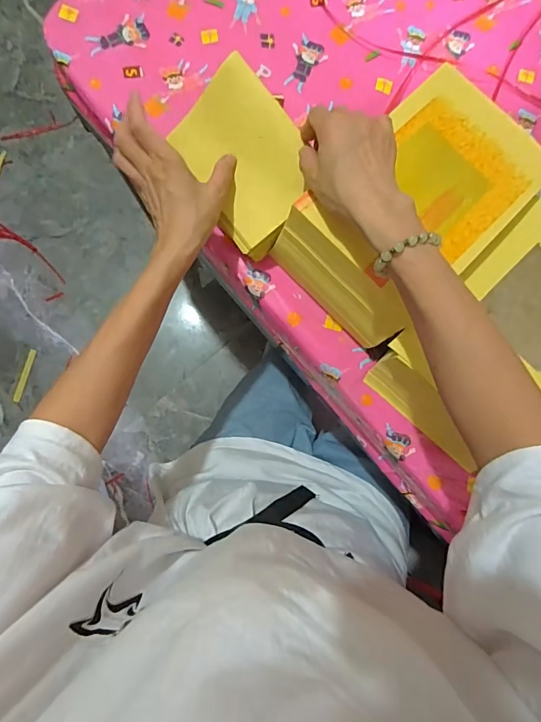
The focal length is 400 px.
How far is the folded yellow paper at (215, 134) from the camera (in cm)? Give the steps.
Opposite edges: (233, 52), (259, 259)
Physical span ~ 22.5 cm
Span in the image = sqrt((259 - 233)**2 + (259 - 52)**2) = 209 px
Depth = focal length * physical span / span in the image = 400 * 22.5 / 209 = 43.1 cm
